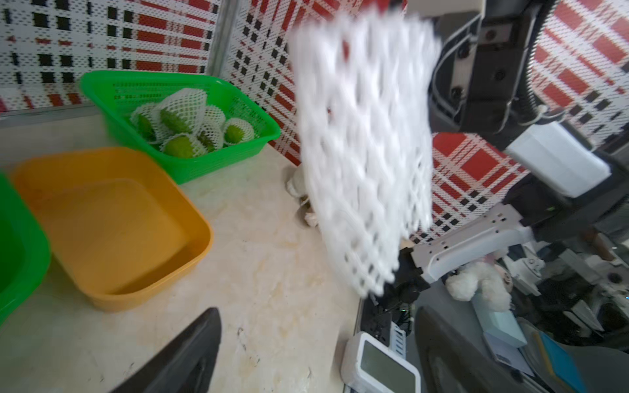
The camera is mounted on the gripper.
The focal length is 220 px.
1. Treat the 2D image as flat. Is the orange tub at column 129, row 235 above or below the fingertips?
Above
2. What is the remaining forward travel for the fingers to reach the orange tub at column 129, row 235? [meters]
0.224
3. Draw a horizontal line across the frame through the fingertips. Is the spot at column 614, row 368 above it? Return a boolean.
False
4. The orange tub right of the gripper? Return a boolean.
False
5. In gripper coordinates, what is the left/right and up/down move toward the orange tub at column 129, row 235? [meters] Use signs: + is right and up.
[-0.300, -0.125]
